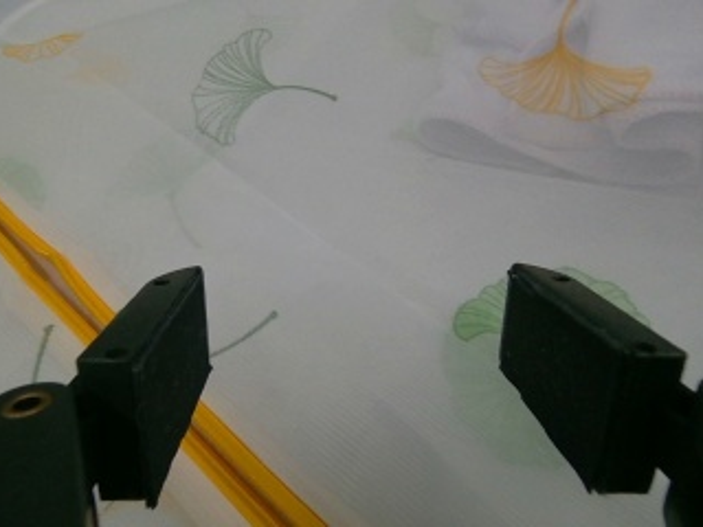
Measured from the camera, point column 367, row 106 sits behind point column 438, row 497 by 0.098m.
As far as I can tell, point column 201, row 431 is 0.138m from the camera.
Point column 128, row 200 and point column 497, row 301 differ in depth, and the closer of them is point column 497, row 301.
The depth at point column 315, row 290 is 0.170m.
A straight line from point column 201, row 431 to point column 367, row 106 would be 0.164m long.
Looking through the camera, point column 427, row 438 is about 0.141m away.
Taking depth into account, point column 497, row 301 and point column 427, row 438 are 0.052m apart.
